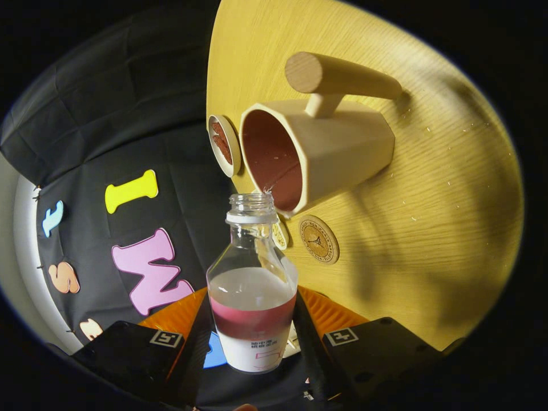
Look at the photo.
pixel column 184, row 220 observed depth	65.6 cm
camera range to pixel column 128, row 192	65.0 cm
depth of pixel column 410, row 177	13.8 cm
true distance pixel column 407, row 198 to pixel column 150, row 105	103.6 cm
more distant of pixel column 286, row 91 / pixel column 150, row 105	Pixel column 150, row 105
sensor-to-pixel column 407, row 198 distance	14.9 cm
